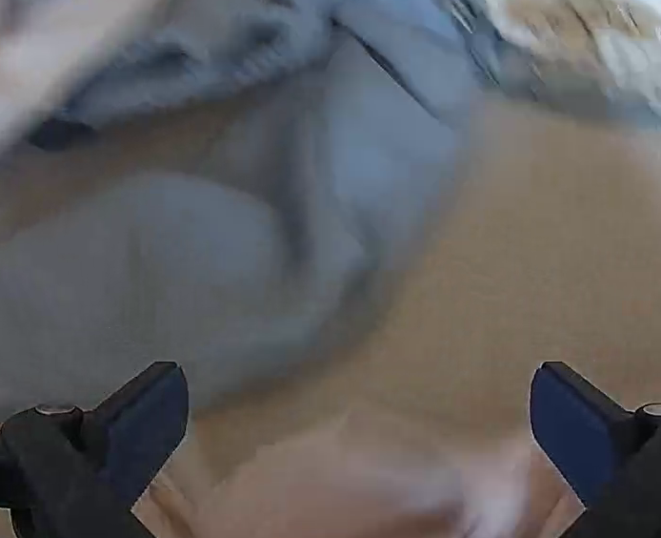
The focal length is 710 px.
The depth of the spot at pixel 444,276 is 34 centimetres.
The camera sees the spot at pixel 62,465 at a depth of 9 centimetres.
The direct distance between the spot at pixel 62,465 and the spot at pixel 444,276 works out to 28 centimetres.
